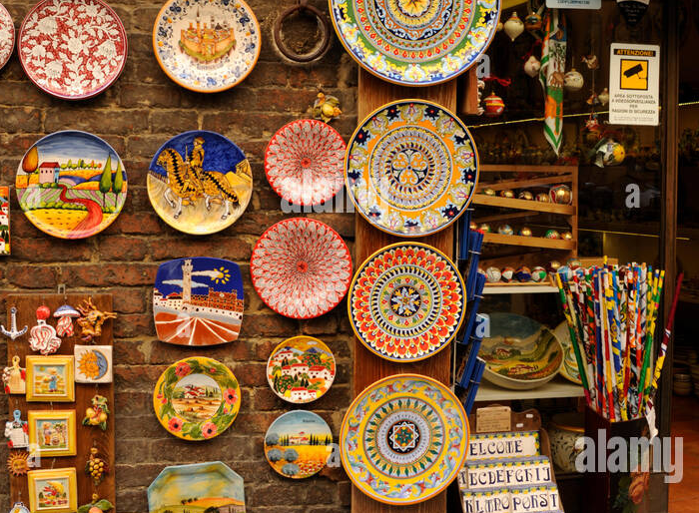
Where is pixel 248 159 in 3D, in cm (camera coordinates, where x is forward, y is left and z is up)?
(289, 39, 37)

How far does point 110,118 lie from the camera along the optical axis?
281 cm

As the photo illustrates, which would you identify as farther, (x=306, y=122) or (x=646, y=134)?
(x=646, y=134)

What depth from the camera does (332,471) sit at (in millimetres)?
2988

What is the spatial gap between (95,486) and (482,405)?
1.72 m

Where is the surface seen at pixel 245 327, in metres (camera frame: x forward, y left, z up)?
(2.93, 0.40, -0.27)

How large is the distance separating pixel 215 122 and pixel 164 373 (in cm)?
97

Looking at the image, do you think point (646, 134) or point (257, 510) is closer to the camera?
point (257, 510)

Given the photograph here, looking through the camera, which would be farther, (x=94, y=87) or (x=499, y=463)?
(x=499, y=463)

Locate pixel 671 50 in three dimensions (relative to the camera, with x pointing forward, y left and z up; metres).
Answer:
(3.72, -1.57, 1.00)

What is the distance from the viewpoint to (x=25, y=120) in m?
2.77

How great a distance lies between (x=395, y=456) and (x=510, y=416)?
73cm

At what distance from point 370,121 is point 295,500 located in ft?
4.94

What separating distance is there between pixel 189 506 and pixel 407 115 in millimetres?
1723

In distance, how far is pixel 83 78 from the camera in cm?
276

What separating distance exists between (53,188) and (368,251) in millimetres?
1203

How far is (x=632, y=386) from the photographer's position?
11.0 feet

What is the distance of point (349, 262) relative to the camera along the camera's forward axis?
9.68ft

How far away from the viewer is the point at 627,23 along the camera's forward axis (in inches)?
145

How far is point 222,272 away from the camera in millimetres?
2875

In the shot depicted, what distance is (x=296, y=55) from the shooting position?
2902mm
